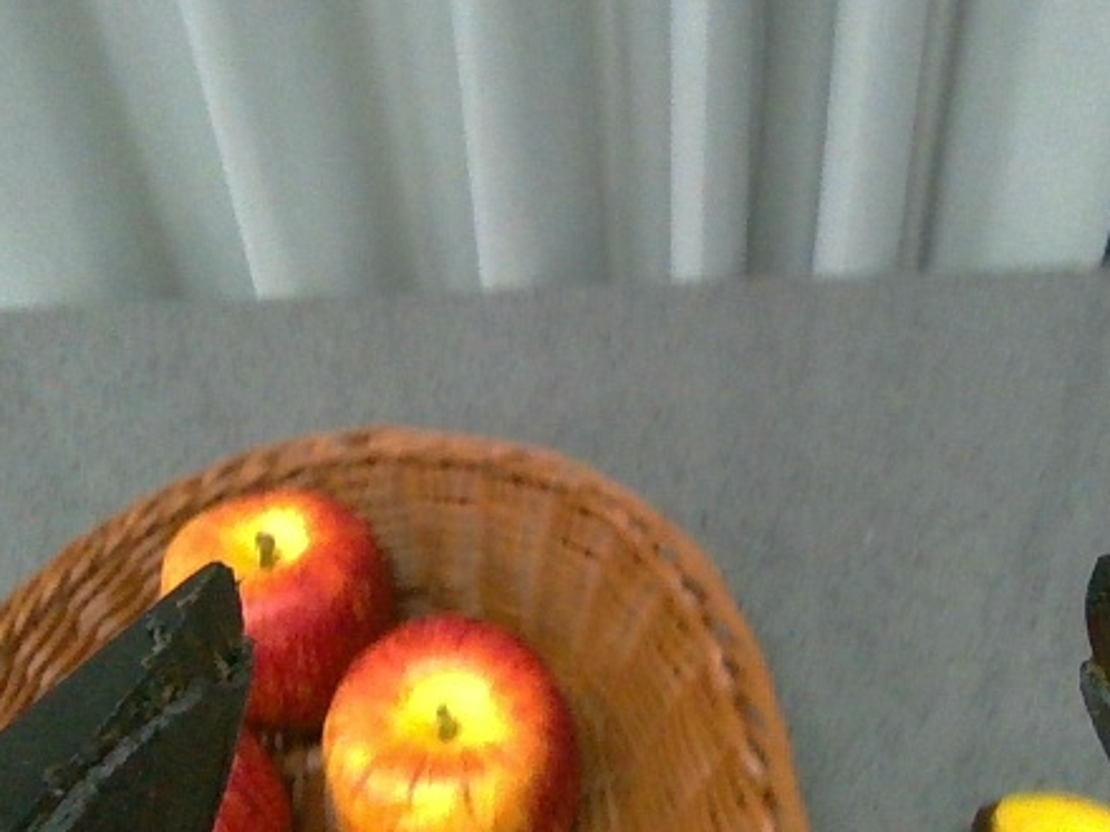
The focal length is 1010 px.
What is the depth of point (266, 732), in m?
0.301
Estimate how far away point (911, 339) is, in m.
0.516
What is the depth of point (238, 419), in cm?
48.9
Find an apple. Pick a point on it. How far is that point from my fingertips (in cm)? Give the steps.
Where the fingertips would meet: at (642, 575), depth ≈ 10.2 cm
Apple: at (450, 732), depth ≈ 25.2 cm
Forward = object depth − fingertip depth = 25.2 − 10.2 = 15.0 cm
Right of the fingertips ≈ -3.5 cm
Down from the fingertips ≈ 7.2 cm
Total distance = √(forward² + right² + down²) = √(15.0² + (-3.5)² + 7.2²) = 17.0 cm
